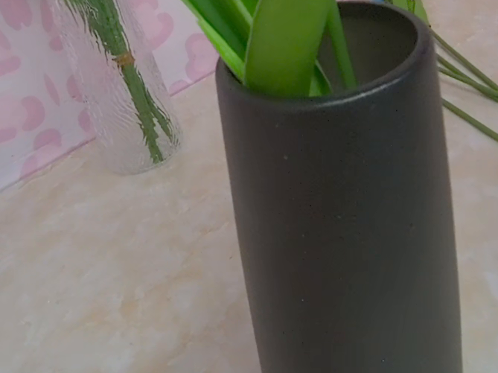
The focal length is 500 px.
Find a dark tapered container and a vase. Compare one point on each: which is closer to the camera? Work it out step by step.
Dark tapered container: at (339, 180), depth ≈ 14.0 cm
Vase: at (106, 46), depth ≈ 45.4 cm
Compare the depths: 14.0 < 45.4
Answer: dark tapered container
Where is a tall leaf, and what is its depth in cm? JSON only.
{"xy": [290, 18], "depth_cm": 12.7}
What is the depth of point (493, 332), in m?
0.299
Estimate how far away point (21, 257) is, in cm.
43.1
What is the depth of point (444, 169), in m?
0.160
